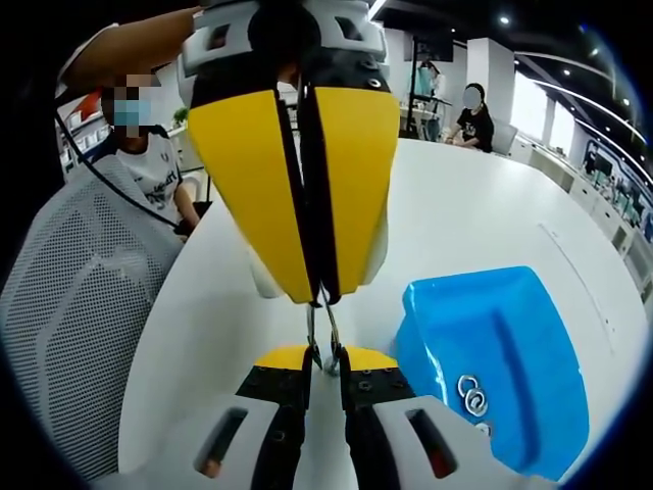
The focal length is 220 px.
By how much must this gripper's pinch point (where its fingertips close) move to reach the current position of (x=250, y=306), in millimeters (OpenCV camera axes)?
(-68, -15, 38)

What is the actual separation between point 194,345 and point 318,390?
0.331 feet

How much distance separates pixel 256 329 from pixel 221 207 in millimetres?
209

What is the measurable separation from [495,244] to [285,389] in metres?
0.28

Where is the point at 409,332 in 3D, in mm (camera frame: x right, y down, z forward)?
(45, 46, 109)

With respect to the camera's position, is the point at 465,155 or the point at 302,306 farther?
the point at 465,155

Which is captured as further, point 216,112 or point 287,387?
point 287,387

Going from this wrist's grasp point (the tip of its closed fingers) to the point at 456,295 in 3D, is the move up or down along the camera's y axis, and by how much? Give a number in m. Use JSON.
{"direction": "up", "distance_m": 0.032}

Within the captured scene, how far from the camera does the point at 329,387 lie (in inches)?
4.59

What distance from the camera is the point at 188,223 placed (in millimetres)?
642

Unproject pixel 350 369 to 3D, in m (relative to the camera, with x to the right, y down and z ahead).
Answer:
(0.009, 0.050, 0.079)

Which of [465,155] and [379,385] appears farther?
[465,155]

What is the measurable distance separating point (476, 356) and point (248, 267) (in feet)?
0.69

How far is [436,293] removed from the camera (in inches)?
4.54

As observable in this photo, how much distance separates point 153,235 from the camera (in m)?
0.19

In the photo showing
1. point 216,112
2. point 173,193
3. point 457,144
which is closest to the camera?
point 216,112

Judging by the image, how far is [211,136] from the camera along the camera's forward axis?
0.04 m

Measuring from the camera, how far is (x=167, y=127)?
2330 mm

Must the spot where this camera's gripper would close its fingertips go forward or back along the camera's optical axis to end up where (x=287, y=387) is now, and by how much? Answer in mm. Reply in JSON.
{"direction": "back", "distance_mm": 59}

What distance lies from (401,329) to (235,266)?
0.16 metres

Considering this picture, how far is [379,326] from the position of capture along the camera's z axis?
150 millimetres

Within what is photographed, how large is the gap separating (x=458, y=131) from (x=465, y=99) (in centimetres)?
34.9

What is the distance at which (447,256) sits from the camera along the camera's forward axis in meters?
0.20

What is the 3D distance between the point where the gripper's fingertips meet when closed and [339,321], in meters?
0.03

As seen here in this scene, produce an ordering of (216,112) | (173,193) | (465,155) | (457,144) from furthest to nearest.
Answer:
(457,144) > (173,193) > (465,155) > (216,112)

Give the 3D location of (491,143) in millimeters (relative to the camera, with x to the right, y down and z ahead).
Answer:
(1498, -977, 1392)

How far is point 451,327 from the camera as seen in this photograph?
0.453ft
